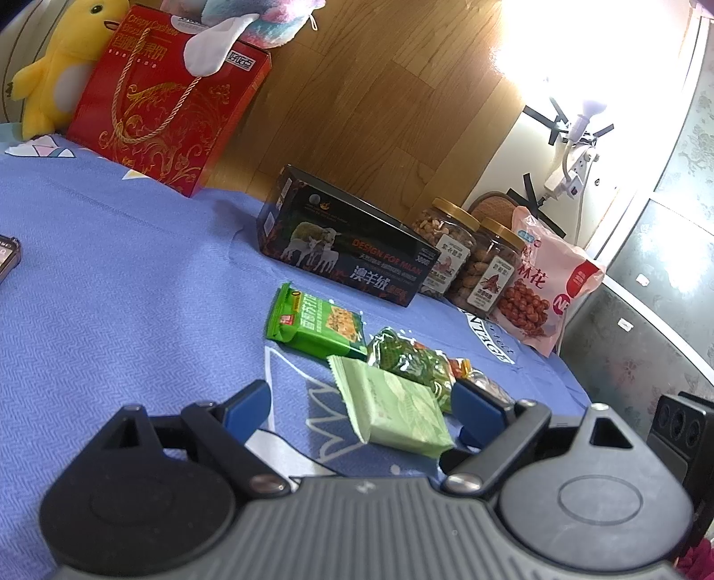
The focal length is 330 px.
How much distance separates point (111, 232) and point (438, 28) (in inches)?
20.60

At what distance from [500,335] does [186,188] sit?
20.31 inches

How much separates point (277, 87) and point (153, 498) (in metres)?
0.507

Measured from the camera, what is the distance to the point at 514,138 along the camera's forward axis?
0.530 metres

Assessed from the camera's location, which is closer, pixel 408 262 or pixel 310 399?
pixel 310 399

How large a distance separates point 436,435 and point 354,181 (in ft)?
1.407

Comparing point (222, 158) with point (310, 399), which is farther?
point (222, 158)

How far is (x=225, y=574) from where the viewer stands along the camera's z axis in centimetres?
3.4

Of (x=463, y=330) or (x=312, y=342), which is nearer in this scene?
(x=312, y=342)

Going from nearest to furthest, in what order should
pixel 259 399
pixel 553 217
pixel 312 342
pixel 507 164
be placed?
1. pixel 259 399
2. pixel 312 342
3. pixel 507 164
4. pixel 553 217

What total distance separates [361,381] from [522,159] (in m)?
0.586

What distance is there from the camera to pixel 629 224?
2.043 ft

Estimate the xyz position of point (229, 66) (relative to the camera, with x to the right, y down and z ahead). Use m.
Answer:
(-0.148, -0.261, 0.270)

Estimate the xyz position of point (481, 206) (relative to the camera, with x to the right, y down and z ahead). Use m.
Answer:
(0.217, -0.187, 0.578)

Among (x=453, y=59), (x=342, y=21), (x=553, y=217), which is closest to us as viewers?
(x=342, y=21)

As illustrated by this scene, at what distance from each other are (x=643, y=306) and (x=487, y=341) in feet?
1.488

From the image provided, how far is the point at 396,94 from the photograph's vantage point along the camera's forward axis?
438mm

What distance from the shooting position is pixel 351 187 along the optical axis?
0.515 metres

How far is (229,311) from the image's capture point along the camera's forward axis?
209 millimetres

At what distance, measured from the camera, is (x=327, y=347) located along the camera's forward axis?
22.2 centimetres

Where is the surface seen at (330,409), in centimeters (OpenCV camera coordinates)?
(-2.1, 6.1, 18.9)

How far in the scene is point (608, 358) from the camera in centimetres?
61.3

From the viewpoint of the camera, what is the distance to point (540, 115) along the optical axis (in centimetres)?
51.0
